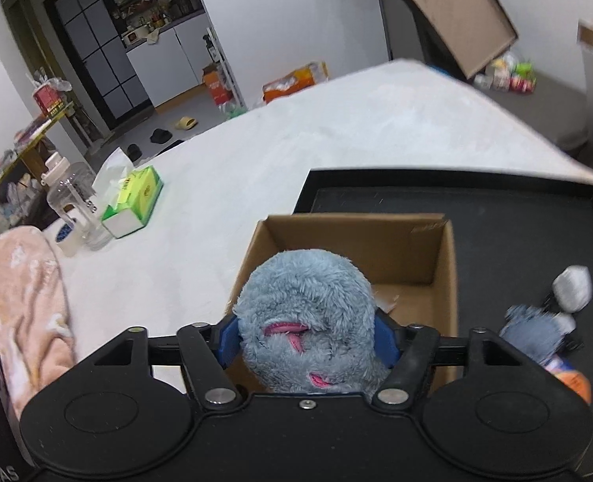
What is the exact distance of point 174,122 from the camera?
2.005 meters

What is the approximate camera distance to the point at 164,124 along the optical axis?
2.066 meters

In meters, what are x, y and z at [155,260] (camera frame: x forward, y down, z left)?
(0.423, 0.031, 0.222)

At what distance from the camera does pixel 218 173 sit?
522 millimetres

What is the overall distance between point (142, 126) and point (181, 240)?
244.0 cm

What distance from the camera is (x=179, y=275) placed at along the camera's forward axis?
384mm

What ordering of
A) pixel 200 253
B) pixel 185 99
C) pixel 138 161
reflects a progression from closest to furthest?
pixel 200 253, pixel 138 161, pixel 185 99

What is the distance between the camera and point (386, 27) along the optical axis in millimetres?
1294

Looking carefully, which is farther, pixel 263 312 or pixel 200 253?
pixel 200 253

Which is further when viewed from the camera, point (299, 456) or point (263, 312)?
point (263, 312)

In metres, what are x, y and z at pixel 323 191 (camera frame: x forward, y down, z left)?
(0.389, -0.066, -0.037)

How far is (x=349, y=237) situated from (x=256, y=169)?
30.2 cm

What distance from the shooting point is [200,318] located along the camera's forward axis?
0.326 metres

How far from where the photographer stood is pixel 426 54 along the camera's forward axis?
0.592 metres

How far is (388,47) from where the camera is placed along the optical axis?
4.579 feet

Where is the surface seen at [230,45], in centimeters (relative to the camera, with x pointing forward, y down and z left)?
(120.7, -97.5, 33.7)

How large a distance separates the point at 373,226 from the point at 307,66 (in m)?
1.440

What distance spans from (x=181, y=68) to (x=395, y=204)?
255.4 cm

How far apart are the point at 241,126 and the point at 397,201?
1.378 ft

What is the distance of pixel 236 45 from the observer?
3.982 feet

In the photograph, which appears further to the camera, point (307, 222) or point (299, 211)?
point (299, 211)

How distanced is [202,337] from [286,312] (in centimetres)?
3.8

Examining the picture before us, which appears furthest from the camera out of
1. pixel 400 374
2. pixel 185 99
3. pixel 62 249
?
pixel 185 99
